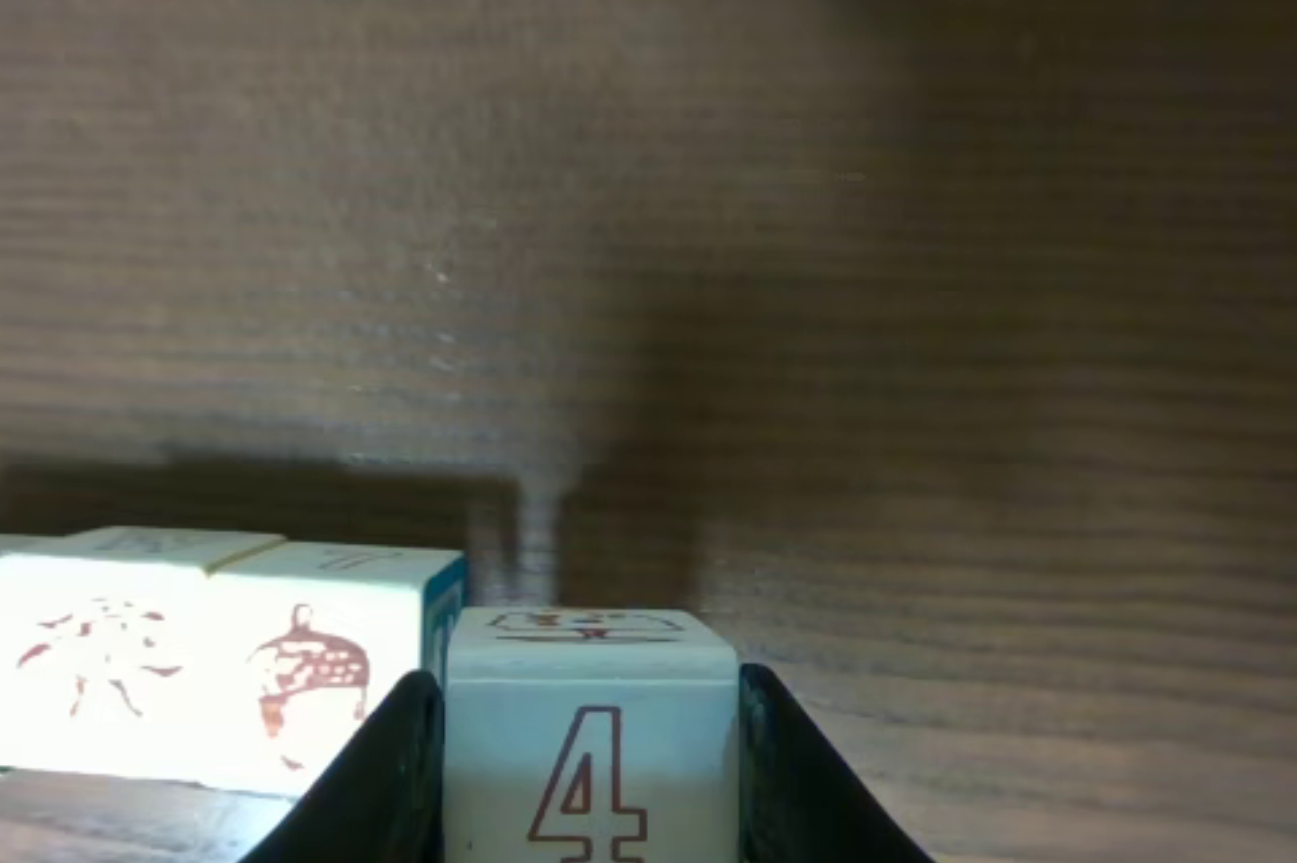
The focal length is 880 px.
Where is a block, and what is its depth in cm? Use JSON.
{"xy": [591, 691], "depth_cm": 8.6}
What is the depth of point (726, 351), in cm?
14.2
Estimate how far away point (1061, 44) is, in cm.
13.8
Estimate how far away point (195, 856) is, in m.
0.150
